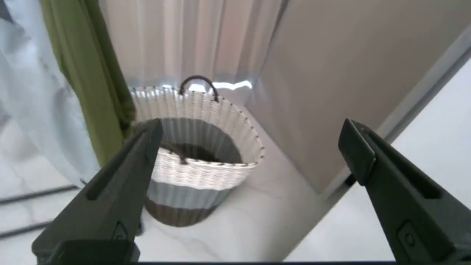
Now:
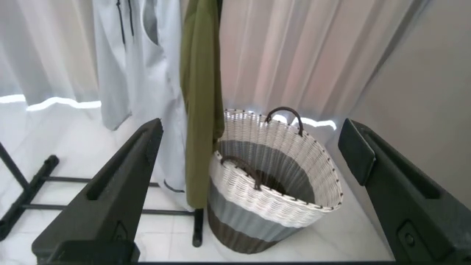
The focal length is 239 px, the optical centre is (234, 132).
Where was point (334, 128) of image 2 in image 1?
[250, 87]
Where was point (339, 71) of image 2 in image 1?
[244, 31]
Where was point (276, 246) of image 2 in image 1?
[216, 210]
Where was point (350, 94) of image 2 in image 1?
[258, 53]
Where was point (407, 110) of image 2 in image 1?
[305, 60]
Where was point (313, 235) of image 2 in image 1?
[247, 189]
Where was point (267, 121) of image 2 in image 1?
[181, 93]
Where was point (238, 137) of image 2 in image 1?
[155, 115]
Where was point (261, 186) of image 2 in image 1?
[186, 159]
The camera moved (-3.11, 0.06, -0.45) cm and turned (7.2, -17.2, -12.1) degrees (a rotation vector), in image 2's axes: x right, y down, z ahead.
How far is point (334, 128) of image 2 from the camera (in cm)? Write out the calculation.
Same point in image 1: (250, 87)
Lens distortion: small
With the camera's turn undone = (250, 87) rotated by (-7.2, 17.2, 12.1) degrees = (331, 128)
Shift in x = 331 − 334 = -3 px, too small to triangulate
Depth by eye ≈ 185.2 cm
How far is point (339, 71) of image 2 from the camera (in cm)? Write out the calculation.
Same point in image 1: (244, 31)
Lens distortion: small
With the camera's turn undone = (244, 31) rotated by (-7.2, 17.2, 12.1) degrees = (336, 71)
Shift in x = 336 − 339 = -3 px, too small to triangulate
Depth by eye ≈ 155.6 cm
